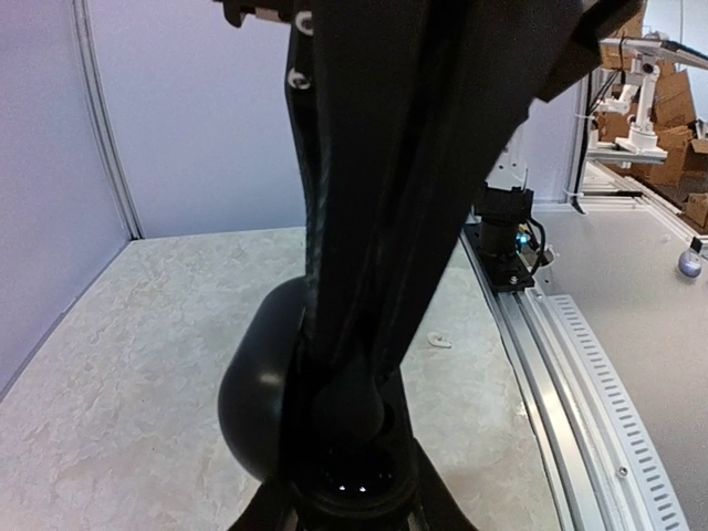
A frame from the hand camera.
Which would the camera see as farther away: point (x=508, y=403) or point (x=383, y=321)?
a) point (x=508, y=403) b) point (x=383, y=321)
a
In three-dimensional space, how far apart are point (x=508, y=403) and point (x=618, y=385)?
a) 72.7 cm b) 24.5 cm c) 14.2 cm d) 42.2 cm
c
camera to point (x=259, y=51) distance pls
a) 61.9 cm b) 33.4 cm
a
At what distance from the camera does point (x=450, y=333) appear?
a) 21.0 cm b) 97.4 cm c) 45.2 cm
c
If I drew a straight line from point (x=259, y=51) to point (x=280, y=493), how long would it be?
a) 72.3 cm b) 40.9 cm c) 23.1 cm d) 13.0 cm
a
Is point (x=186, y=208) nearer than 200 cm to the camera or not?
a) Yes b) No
a
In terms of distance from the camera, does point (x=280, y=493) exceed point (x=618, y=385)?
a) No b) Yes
a
